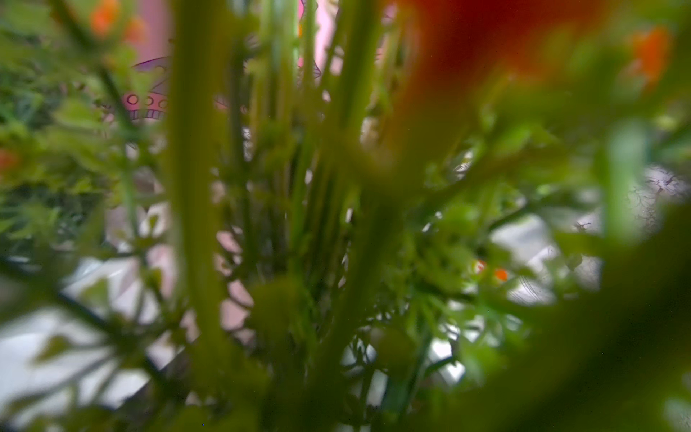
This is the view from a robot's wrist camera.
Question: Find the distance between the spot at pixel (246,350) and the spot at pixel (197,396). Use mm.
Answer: Roughly 23mm

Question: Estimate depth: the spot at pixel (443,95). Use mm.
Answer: Roughly 44mm

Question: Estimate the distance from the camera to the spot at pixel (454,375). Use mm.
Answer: Roughly 108mm

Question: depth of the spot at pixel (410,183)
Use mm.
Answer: Roughly 48mm

